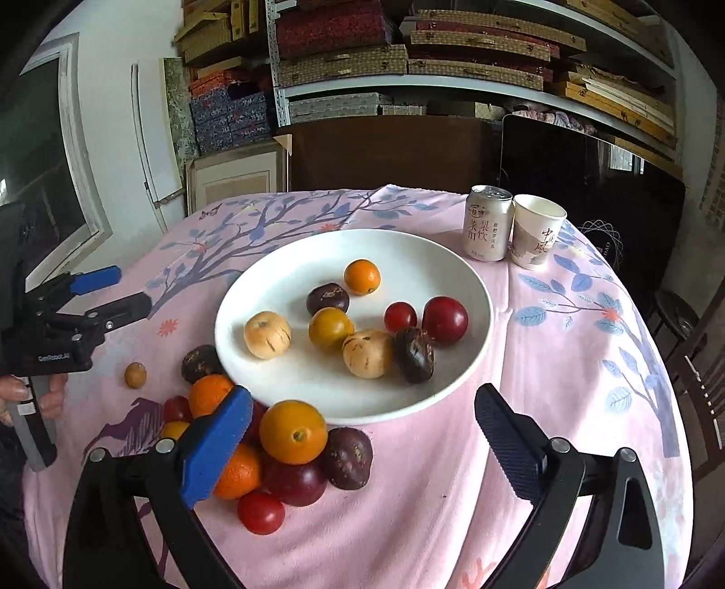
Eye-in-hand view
Q: Estimate the distance from the camera to the paper cup at column 537, row 231. Answer in centimetres. Digits only.
A: 27.6
Q: So how far away from us is the drink can at column 487, row 224 in this picture? Answer in centimetres. Digits only.
A: 30.2
Q: At what distance from the camera does the white plate at column 431, row 272 appear? Answer in centimetres. Digits only.
A: 30.2
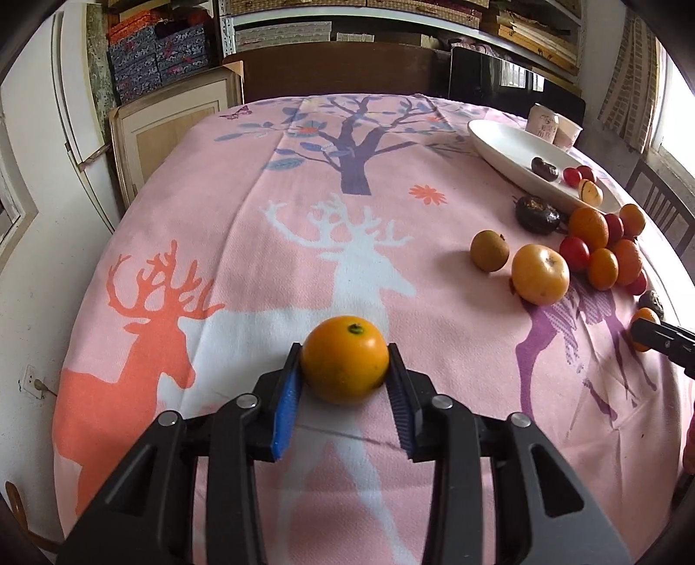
Q: Estimate the distance from the camera to the pink tablecloth at column 243, row 226. Answer in centimetres. Digits only.
A: 17.7
Q: So how far away from us is pixel column 256, row 189 in this picture? Answer in centimetres. Digits only.
A: 20.9
Q: At what distance from the camera does pixel column 459, row 360 appear? Answer in centimetres. Digits only.
A: 12.5
